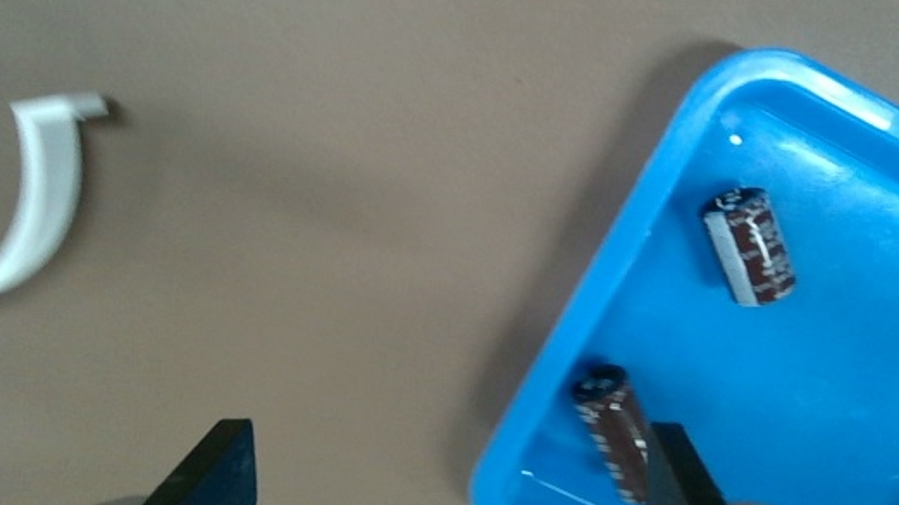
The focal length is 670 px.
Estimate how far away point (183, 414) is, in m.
0.344
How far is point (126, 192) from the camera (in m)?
0.318
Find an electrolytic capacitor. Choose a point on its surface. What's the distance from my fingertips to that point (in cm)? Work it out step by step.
Where the fingertips would meet: pixel (450, 458), depth ≈ 16.4 cm
Electrolytic capacitor: pixel (741, 223), depth ≈ 28.1 cm
Forward = object depth - fingertip depth = 28.1 - 16.4 = 11.7 cm
Right of the fingertips ≈ 11.5 cm
Down from the fingertips ≈ -5.5 cm
Total distance = √(forward² + right² + down²) = √(11.7² + 11.5² + (-5.5)²) = 17.3 cm
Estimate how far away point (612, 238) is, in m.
0.284
